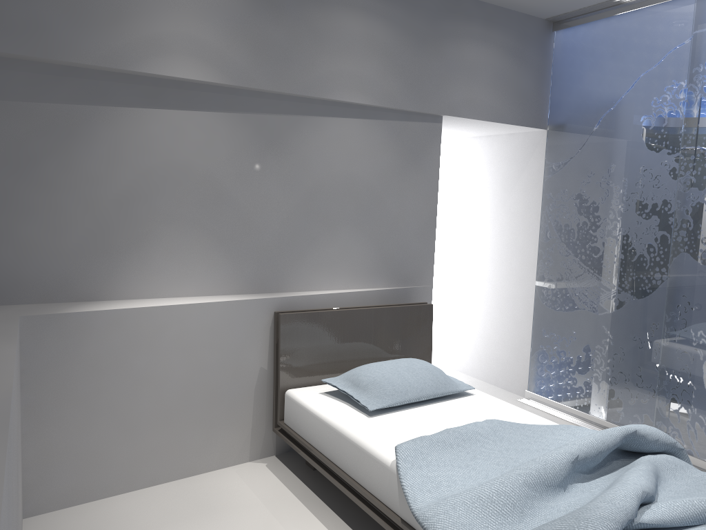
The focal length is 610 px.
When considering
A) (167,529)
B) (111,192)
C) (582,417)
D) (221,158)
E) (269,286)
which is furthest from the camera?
(582,417)

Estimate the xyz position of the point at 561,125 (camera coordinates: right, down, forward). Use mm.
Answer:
(1458, -976, 4275)

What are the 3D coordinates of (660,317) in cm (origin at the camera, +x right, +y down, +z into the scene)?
(185, 31, 367)

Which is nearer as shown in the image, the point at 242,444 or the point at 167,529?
the point at 167,529

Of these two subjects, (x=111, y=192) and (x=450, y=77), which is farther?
(x=450, y=77)

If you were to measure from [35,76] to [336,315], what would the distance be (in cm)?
187

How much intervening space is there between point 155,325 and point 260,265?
0.70 m

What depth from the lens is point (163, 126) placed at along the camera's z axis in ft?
10.0

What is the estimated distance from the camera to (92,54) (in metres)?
2.76

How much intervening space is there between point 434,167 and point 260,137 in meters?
1.20

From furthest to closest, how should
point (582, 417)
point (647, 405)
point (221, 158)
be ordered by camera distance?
point (582, 417) > point (647, 405) > point (221, 158)

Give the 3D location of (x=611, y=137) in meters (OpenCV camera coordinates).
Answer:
(1.67, -0.82, 3.93)

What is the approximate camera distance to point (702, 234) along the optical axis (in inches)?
135

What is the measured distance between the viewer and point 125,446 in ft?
9.55

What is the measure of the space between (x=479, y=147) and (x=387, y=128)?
5.09ft

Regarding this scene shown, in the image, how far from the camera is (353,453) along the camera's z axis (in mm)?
2648

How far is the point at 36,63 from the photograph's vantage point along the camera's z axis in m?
2.74

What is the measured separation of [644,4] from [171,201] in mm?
3036

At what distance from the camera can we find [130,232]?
303 cm

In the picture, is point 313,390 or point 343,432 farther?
point 313,390

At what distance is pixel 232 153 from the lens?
325 cm

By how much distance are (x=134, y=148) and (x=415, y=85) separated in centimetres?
171

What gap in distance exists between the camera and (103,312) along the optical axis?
2.78 m
